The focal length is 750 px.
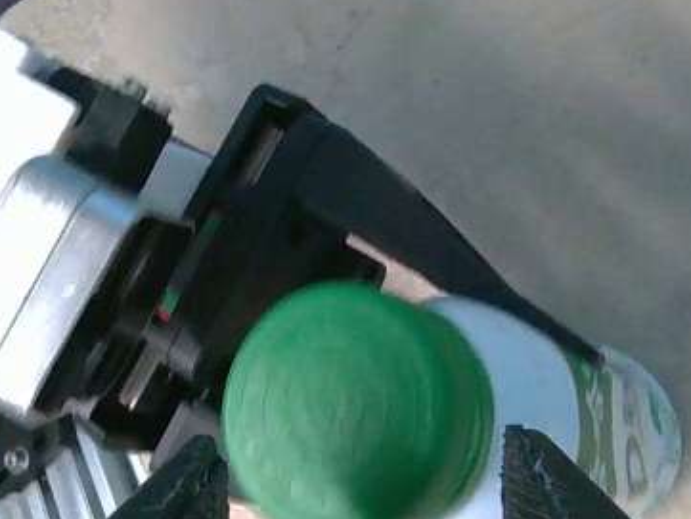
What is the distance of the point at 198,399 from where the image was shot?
0.182 m

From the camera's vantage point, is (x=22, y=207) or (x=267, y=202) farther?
(x=267, y=202)

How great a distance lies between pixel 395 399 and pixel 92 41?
0.478 metres

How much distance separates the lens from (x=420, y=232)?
17.2cm

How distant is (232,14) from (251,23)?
2.0cm

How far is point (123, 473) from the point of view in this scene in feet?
1.334

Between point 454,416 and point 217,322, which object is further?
point 217,322

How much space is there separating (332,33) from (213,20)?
0.094m

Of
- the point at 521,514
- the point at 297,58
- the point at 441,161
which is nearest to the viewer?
the point at 521,514

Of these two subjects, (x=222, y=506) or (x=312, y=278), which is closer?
(x=222, y=506)

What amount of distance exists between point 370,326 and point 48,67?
0.081 metres

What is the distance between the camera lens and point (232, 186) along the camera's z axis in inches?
7.48

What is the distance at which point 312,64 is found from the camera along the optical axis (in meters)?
0.406

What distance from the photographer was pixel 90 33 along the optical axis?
0.519 metres

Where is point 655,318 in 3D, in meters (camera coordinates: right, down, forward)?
(0.119, 0.023, 0.287)

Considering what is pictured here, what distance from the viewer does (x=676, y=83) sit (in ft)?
0.994

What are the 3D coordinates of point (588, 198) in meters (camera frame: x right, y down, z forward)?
(0.102, -0.026, 0.311)

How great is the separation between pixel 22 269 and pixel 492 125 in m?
0.257

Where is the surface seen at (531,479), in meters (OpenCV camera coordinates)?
(0.020, 0.023, 0.081)

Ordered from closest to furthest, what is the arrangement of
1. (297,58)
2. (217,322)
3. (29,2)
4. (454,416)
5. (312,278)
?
(454,416)
(217,322)
(312,278)
(297,58)
(29,2)

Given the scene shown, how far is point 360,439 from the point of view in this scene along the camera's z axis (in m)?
0.110

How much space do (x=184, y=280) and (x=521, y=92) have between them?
21.1 cm

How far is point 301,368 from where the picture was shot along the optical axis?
114 mm
